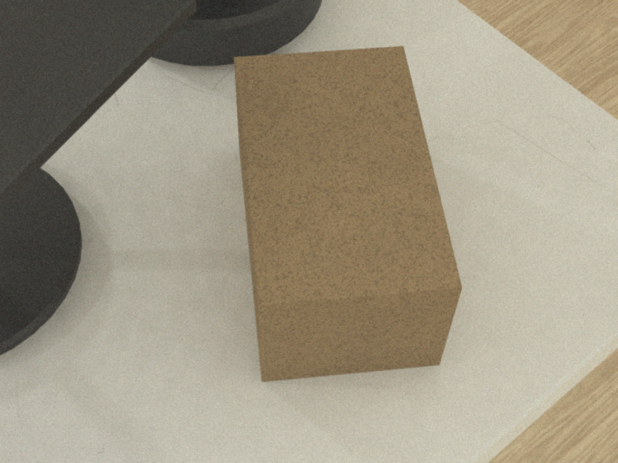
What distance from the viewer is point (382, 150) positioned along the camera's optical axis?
42.2cm

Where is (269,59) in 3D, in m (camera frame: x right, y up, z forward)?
(-0.018, 0.082, 0.453)

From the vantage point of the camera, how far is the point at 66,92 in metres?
0.345

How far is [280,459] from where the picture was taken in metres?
0.413

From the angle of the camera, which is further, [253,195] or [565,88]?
[565,88]

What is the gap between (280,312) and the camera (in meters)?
0.383

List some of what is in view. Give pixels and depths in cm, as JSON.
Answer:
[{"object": "box", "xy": [341, 215], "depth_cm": 40.2}]

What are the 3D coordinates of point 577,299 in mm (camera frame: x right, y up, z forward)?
(130, -33, 462)

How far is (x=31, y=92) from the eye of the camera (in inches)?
13.59

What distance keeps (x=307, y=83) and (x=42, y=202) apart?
0.483 ft

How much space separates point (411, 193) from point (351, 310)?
0.194 ft

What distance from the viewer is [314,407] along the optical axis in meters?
0.427

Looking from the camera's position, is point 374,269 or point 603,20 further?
point 603,20

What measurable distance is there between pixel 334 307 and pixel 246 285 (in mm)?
88

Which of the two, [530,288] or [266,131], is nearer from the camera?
[266,131]

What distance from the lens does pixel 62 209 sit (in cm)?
47.6

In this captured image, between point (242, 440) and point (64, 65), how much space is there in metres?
0.176

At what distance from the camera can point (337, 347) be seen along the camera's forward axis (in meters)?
0.413
